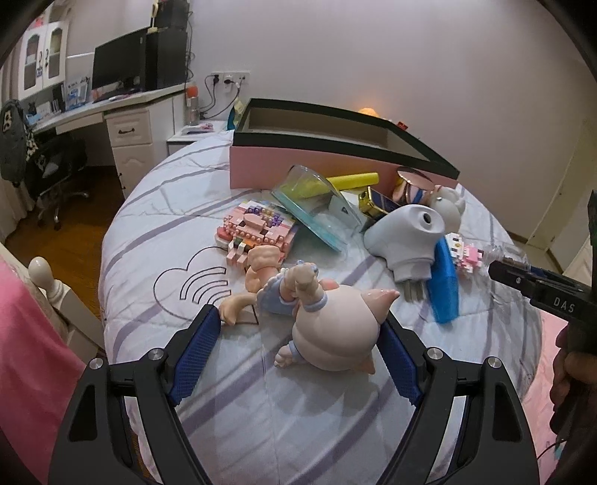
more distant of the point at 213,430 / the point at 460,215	the point at 460,215
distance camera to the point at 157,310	115 mm
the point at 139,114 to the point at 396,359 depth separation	697 mm
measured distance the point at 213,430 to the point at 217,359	38 mm
